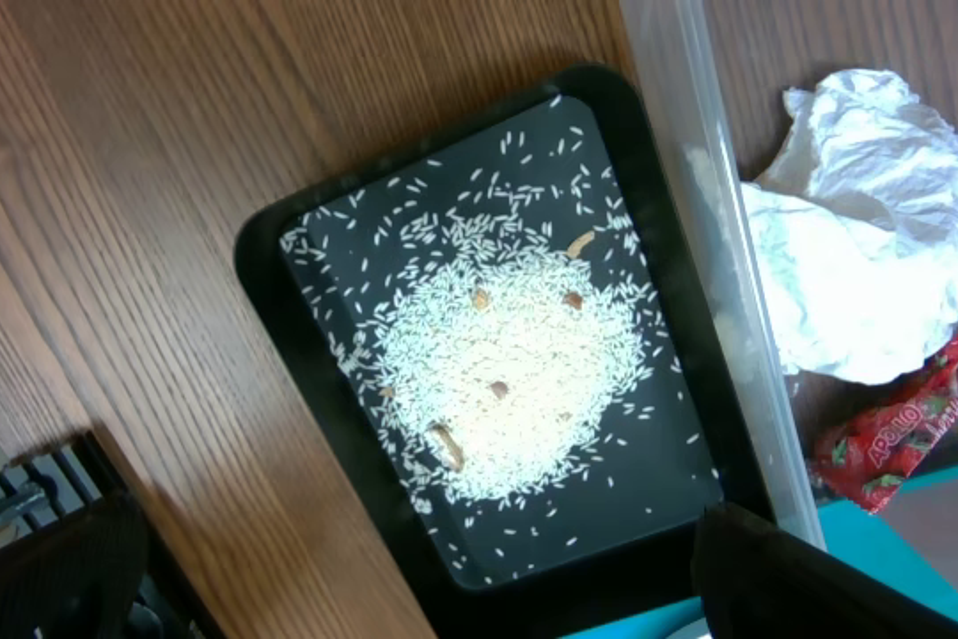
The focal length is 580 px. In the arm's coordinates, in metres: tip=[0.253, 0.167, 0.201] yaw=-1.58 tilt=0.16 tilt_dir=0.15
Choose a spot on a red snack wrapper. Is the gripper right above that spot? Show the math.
Red snack wrapper: pixel (871, 451)
Going straight down, the gripper lands at: (431, 269)
Offset right in the image ≈ 0.211 m
Offset up in the image ≈ -0.075 m
Image right, in the arm's axes = (cos(yaw), sin(yaw)) = (cos(-1.58), sin(-1.58)) = (-0.009, -1.000)
Image up, in the arm's axes = (-sin(yaw), cos(yaw)) = (1.000, -0.009)
Move = offset right × image right + offset up × image up = 0.211 × (-0.009, -1.000) + (-0.075) × (1.000, -0.009) = (-0.077, -0.210) m
Target = tip + move = (0.253, 0.167) + (-0.077, -0.210) = (0.176, -0.043) m
Length of the move = √((-0.077)² + (-0.210)²) = 0.224 m
Lined up (within 0.02 m)? 0.224 ≥ 0.02, so no
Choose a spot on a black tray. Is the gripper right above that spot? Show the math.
Black tray: pixel (595, 579)
Going straight down, the gripper lands at: (431, 269)
Offset right in the image ≈ 0.099 m
Offset up in the image ≈ -0.181 m
Image right, in the arm's axes = (cos(yaw), sin(yaw)) = (cos(-1.58), sin(-1.58)) = (-0.009, -1.000)
Image up, in the arm's axes = (-sin(yaw), cos(yaw)) = (1.000, -0.009)
Move = offset right × image right + offset up × image up = 0.099 × (-0.009, -1.000) + (-0.181) × (1.000, -0.009) = (-0.182, -0.097) m
Target = tip + move = (0.253, 0.167) + (-0.182, -0.097) = (0.071, 0.070) m
Length of the move = √((-0.182)² + (-0.097)²) = 0.206 m
Lined up (within 0.02 m)? 0.206 ≥ 0.02, so no
